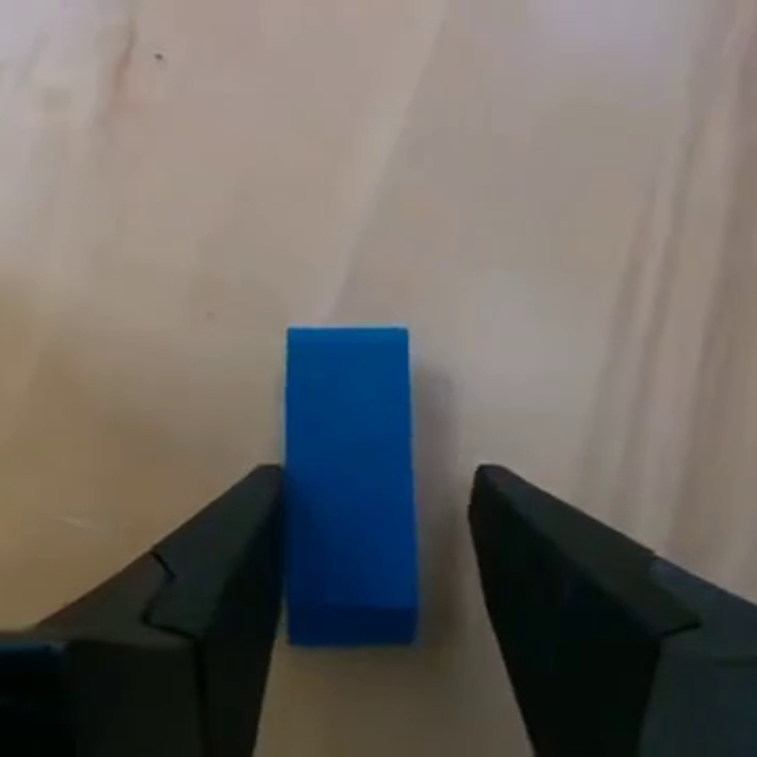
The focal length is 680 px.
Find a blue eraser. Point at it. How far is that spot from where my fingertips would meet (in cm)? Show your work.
Where the fingertips would meet: at (391, 503), depth ≈ 11.0 cm
Blue eraser: at (345, 482), depth ≈ 9.2 cm
Forward = object depth − fingertip depth = 9.2 − 11.0 = -1.8 cm
Right of the fingertips ≈ -0.8 cm
Down from the fingertips ≈ -0.6 cm
Total distance = √(forward² + right² + down²) = √((-1.8)² + (-0.8)² + (-0.6)²) = 2.1 cm
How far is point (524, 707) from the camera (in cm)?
8.5
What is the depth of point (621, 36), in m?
0.121
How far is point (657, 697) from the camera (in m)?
0.058
